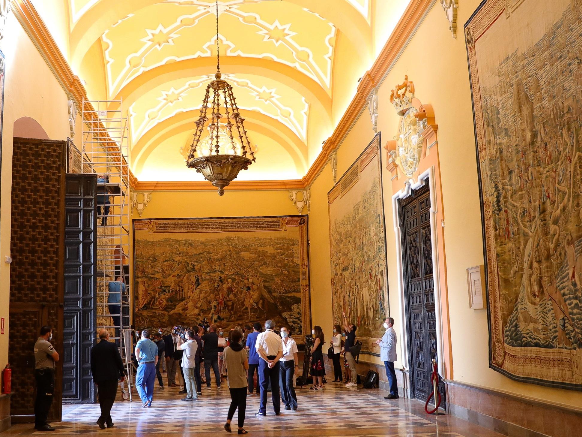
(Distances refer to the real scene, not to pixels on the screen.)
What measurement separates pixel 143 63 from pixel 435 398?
43.3 ft

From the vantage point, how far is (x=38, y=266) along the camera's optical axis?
471 inches

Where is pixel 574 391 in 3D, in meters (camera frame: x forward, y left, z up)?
(7.87, -2.69, -1.64)

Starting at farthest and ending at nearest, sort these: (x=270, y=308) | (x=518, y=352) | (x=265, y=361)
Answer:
(x=270, y=308)
(x=265, y=361)
(x=518, y=352)

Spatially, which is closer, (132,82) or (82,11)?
(82,11)

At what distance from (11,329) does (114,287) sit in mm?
6263

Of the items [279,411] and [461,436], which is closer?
[461,436]

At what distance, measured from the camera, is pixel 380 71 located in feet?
52.1

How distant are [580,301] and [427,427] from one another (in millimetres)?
4055

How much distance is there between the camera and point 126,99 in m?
21.9

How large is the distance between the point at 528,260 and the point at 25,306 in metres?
7.47

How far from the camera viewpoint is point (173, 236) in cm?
2949

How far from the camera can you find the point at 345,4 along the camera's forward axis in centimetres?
1660

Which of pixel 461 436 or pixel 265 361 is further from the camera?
pixel 265 361

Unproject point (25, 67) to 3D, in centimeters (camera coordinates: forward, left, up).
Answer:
(1231, 447, 253)

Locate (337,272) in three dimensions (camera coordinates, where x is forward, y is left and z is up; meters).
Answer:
(23.73, -1.35, -1.62)

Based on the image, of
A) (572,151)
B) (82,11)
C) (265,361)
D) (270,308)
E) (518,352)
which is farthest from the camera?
(270,308)

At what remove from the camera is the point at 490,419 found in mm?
10338

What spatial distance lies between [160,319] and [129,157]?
637 cm

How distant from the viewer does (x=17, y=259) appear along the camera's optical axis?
38.8ft

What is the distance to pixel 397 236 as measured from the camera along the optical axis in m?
15.4

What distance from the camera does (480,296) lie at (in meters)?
10.5

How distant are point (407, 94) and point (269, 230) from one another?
1674 centimetres
